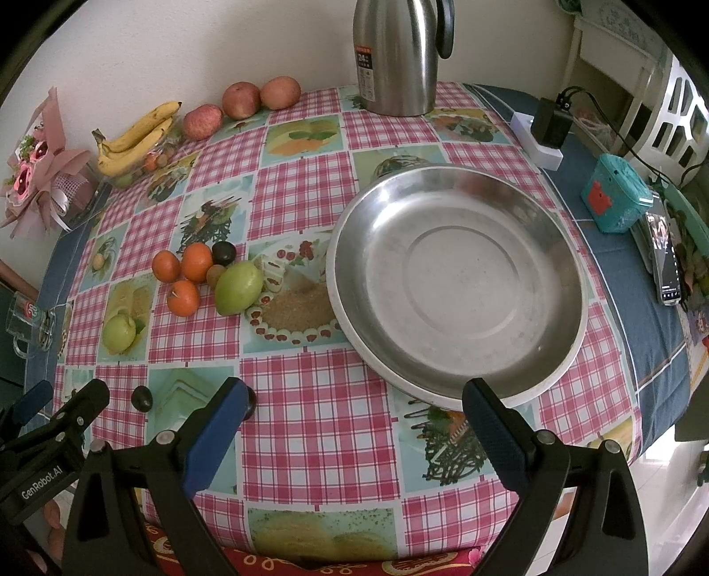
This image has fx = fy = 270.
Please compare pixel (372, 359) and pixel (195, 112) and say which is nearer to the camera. pixel (372, 359)
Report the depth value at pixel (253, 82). 37.0 centimetres
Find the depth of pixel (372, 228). 24.9 centimetres
